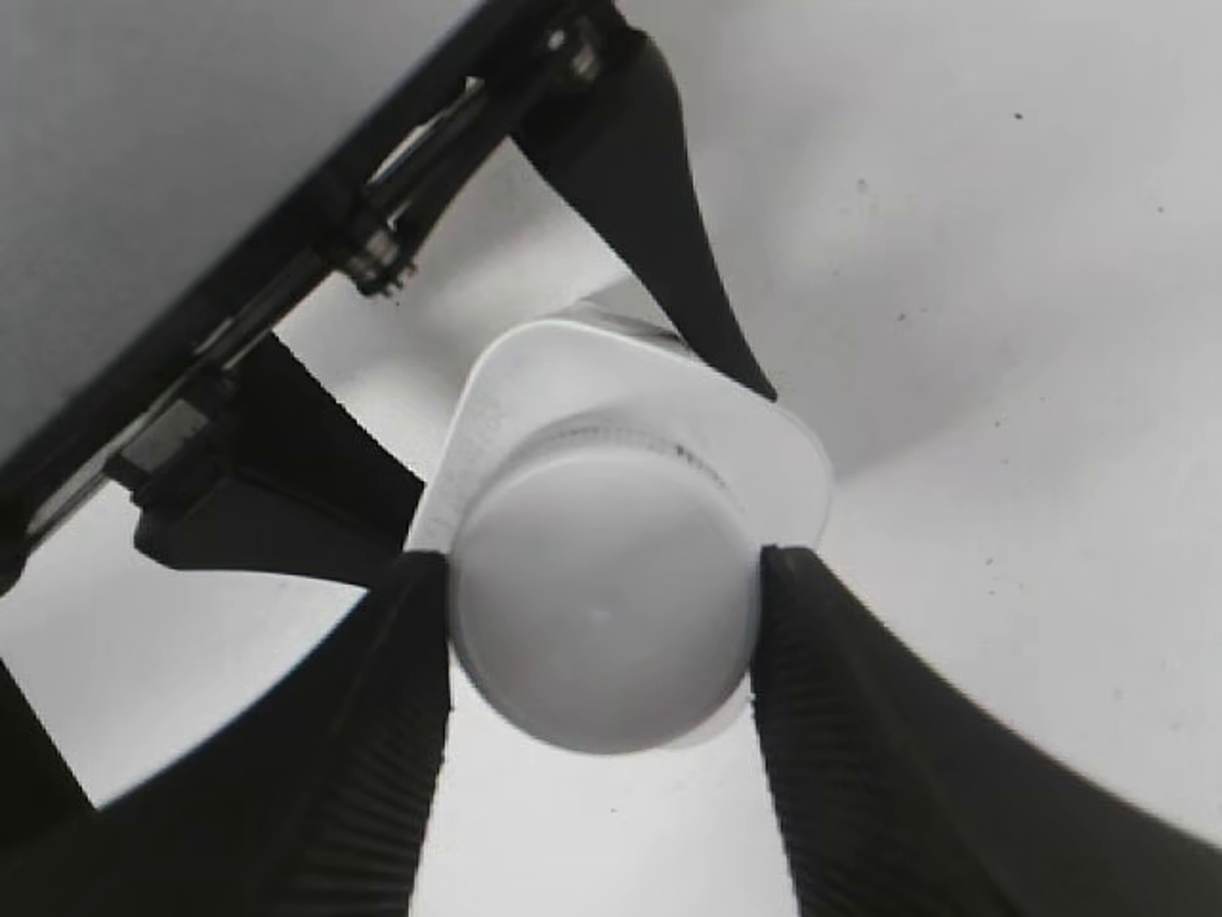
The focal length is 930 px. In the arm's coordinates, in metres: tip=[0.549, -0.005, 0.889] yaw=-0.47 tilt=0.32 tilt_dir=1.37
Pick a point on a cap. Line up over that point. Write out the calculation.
Cap: pixel (600, 610)
Spot straight below the gripper: (606, 620)
Offset right in the image ≈ 0.000 m
Offset up in the image ≈ 0.003 m
Image right, in the arm's axes = (cos(yaw), sin(yaw)) = (cos(-0.47), sin(-0.47)) = (0.892, -0.453)
Image up, in the arm's axes = (-sin(yaw), cos(yaw)) = (0.453, 0.892)
Move = offset right × image right + offset up × image up = 0.000 × (0.892, -0.453) + 0.003 × (0.453, 0.892) = (0.001, 0.003) m
New position = tip + move = (0.549, -0.005) + (0.001, 0.003) = (0.550, -0.002) m
Distance to move = √(0.001² + 0.003²) = 0.003 m
Lined up already (within 0.02 m)? 0.003 < 0.02, so yes
